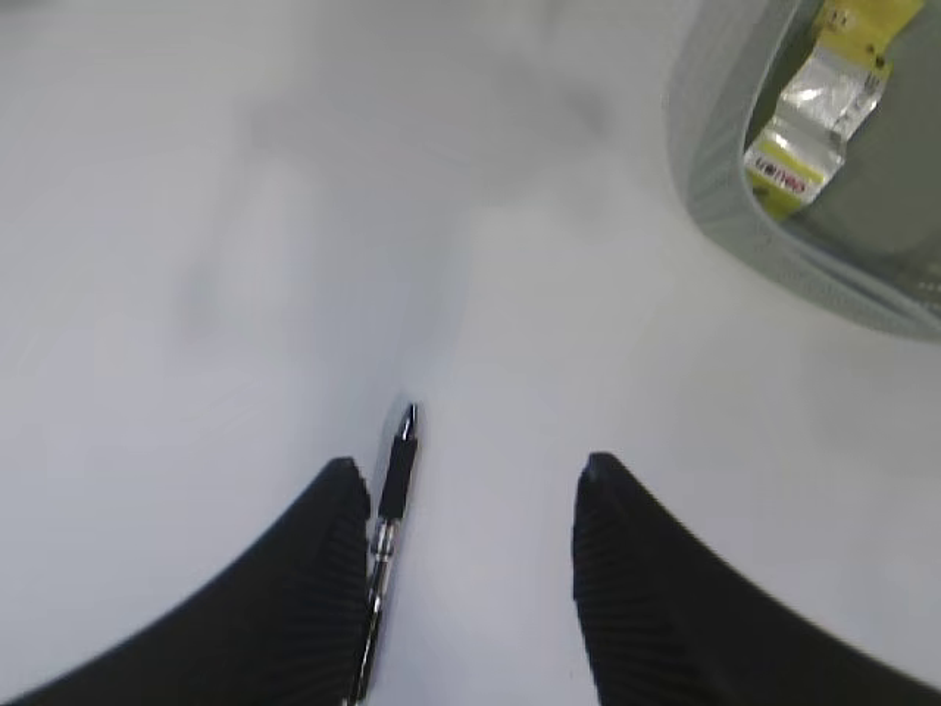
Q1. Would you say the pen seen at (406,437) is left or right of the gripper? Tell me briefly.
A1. Easy: left.

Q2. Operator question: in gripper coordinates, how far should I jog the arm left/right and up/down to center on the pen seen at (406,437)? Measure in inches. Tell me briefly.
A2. The gripper should go 1.0 in left and 4.5 in down.

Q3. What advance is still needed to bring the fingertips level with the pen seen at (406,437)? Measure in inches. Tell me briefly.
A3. Estimated 7.3 in.

